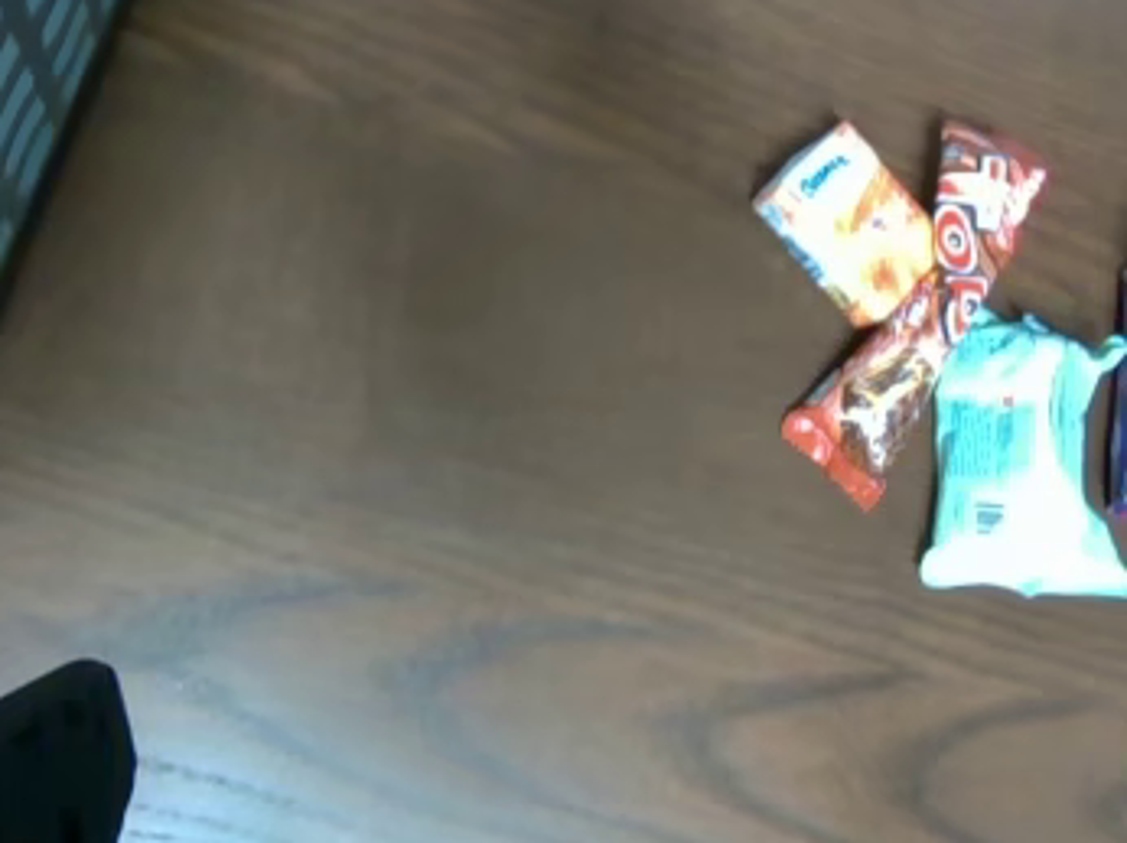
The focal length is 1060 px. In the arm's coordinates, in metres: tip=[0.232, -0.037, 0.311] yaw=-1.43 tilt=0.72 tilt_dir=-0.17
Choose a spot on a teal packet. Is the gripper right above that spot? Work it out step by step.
Teal packet: at (1021, 532)
Where the gripper would land: (402, 619)
Gap right in the picture ≈ 0.243 m
Gap up in the picture ≈ 0.036 m
Picture right, in the arm's axes = (cos(yaw), sin(yaw)) = (cos(-1.43), sin(-1.43)) = (0.140, -0.990)
Picture up, in the arm's axes = (-sin(yaw), cos(yaw)) = (0.990, 0.140)
Move = gap right · picture right + gap up · picture up = 0.243 · (0.140, -0.990) + 0.036 · (0.990, 0.140) = (0.070, -0.236) m
Target = tip + move = (0.232, -0.037) + (0.070, -0.236) = (0.302, -0.273) m
Distance to move = √(0.070² + (-0.236)²) = 0.246 m
Lined up (within 0.02 m)? 0.246 ≥ 0.02, so no
